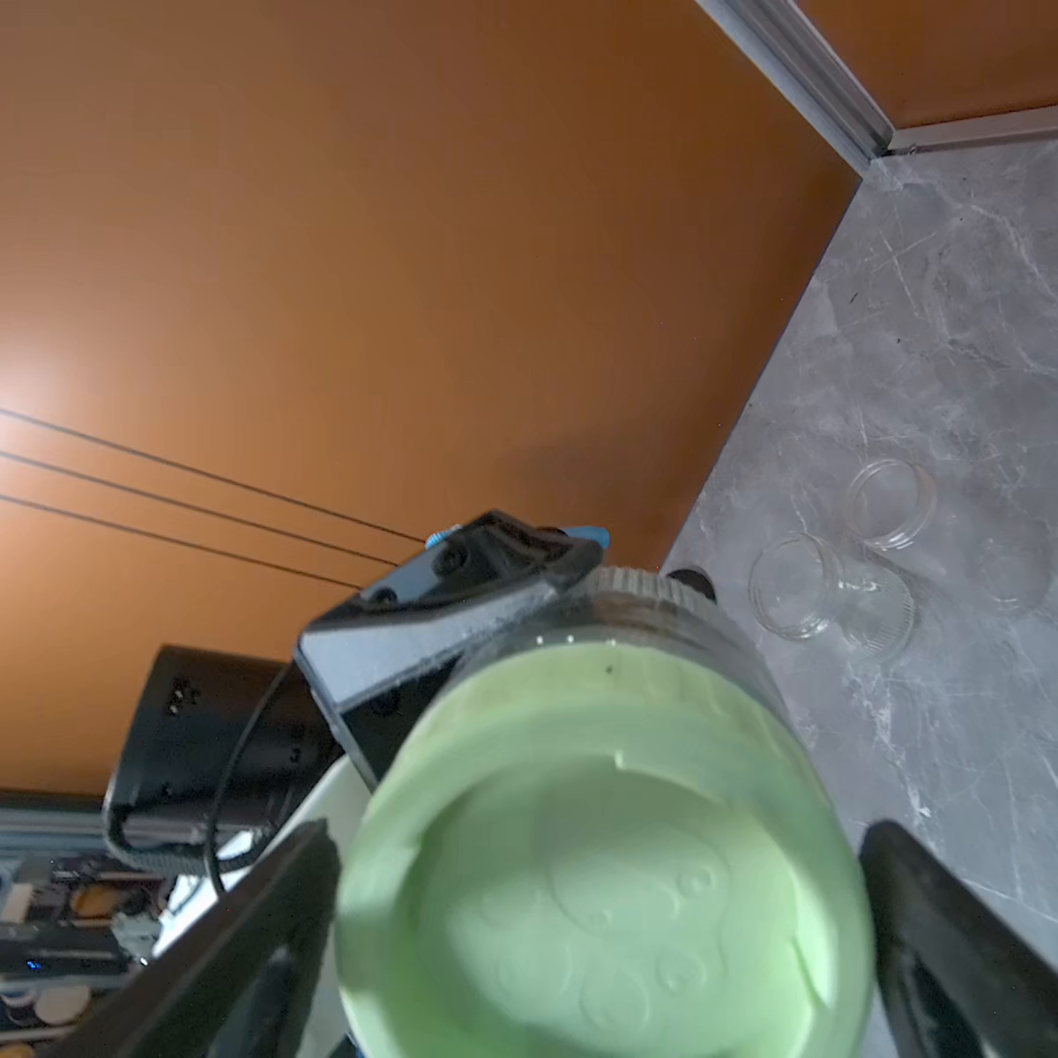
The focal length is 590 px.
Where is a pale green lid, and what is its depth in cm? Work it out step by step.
Location: (599, 890)
Opposite edges: (350, 850), (850, 850)
Apparent size = 850 - 350 = 500 px
Real size ~ 6.8 cm
Distance = focal length * real size / apparent size = 590 * 6.8 / 500 = 8.0 cm
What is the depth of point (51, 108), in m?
0.444
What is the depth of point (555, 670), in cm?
8.4
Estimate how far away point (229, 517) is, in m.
0.601
